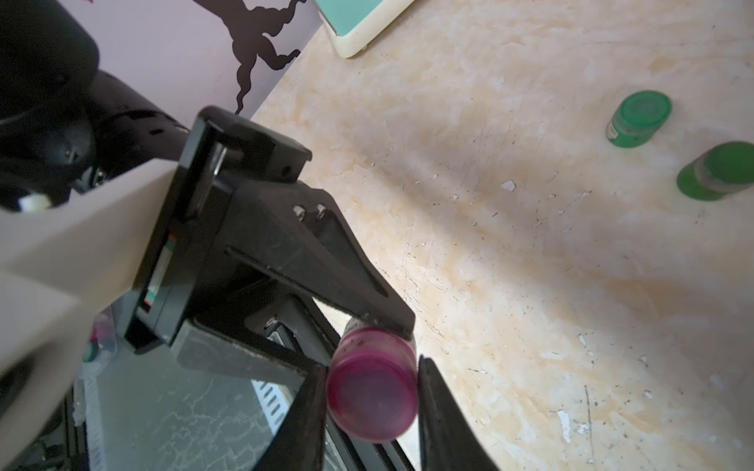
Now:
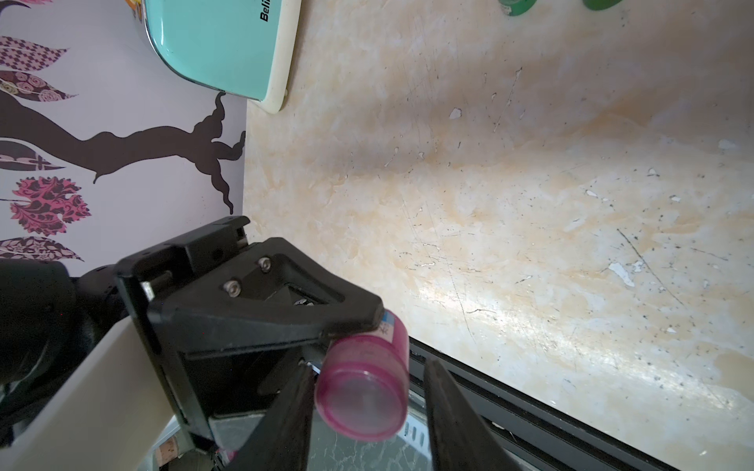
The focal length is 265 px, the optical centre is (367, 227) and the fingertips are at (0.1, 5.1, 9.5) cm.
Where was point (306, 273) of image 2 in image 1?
[353, 248]
